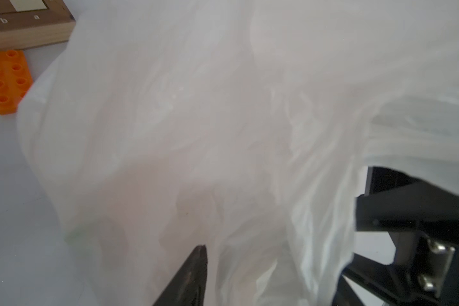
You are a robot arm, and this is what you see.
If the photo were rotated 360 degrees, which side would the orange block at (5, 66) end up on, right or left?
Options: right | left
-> left
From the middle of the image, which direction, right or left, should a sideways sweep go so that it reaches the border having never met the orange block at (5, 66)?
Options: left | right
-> right
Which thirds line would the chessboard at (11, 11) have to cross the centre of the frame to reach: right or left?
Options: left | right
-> right
